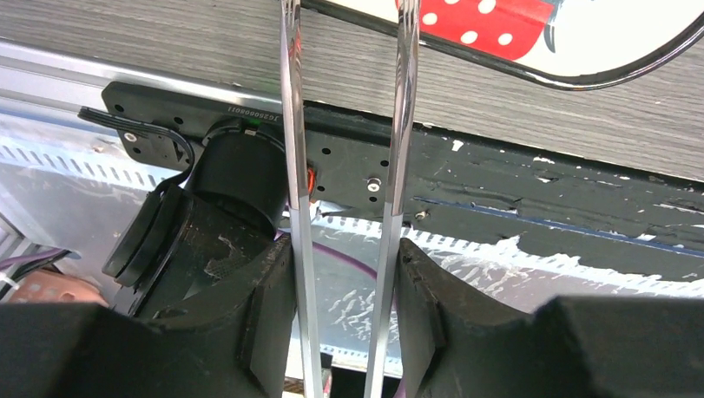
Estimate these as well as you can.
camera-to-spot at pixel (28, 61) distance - 240 mm
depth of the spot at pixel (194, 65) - 226 mm
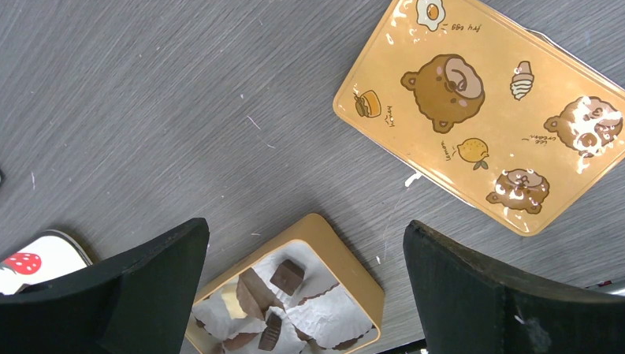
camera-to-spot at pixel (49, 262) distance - 448 mm
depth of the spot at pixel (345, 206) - 311 mm
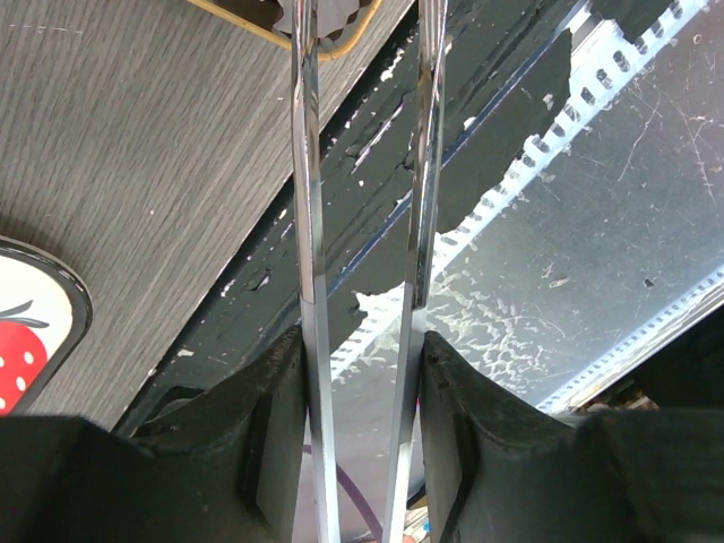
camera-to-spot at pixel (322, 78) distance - 202 mm
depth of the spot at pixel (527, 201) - 303 mm
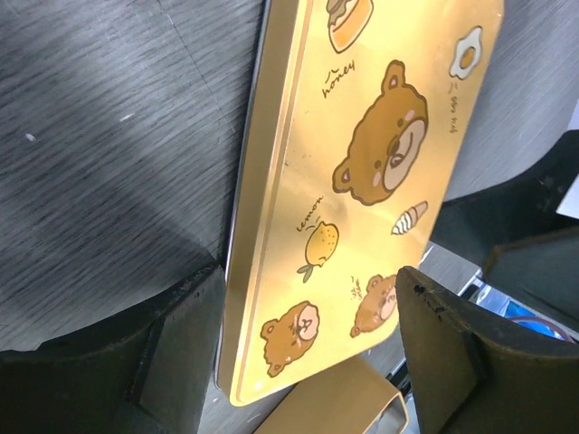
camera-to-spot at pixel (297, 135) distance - 125 mm
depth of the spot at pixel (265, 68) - 116 mm
